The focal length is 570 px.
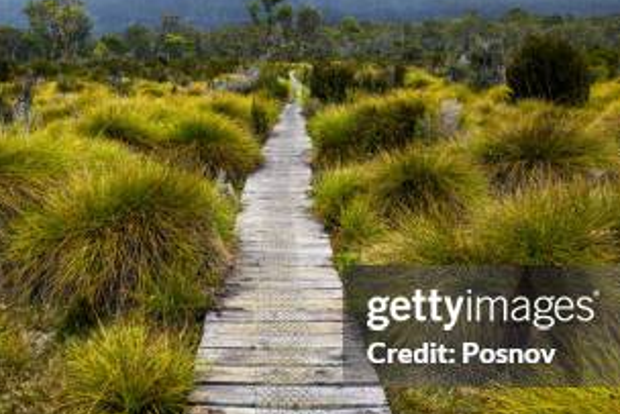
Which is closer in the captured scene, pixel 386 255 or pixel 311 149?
pixel 386 255

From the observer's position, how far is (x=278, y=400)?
3.29 m

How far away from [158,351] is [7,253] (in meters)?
2.02

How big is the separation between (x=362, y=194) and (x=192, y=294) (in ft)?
9.04

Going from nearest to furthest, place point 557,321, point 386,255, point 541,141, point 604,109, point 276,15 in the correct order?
1. point 557,321
2. point 386,255
3. point 541,141
4. point 604,109
5. point 276,15

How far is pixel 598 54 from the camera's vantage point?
3081 centimetres

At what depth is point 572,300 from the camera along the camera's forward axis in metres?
3.90

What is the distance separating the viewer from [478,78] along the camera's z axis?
19540 mm

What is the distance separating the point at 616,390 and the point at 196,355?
228cm

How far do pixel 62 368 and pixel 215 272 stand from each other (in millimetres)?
1625

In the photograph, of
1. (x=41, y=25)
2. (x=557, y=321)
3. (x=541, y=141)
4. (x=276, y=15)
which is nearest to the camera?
(x=557, y=321)

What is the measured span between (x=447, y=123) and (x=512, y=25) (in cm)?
6562

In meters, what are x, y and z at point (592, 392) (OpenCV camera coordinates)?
(1.19, 0.79, 2.68)

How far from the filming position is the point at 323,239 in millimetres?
6042

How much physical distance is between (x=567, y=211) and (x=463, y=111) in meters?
8.97

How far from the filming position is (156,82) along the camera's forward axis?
24.1m

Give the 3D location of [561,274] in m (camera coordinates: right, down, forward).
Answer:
(1.60, 0.43, 3.99)

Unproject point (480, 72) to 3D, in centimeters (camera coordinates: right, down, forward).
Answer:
(553, -452, 1984)

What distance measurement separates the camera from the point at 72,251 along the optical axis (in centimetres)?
429

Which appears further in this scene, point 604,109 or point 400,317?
point 604,109

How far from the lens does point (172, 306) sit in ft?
13.8

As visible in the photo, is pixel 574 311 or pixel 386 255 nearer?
pixel 574 311

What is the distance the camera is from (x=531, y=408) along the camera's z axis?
268 centimetres
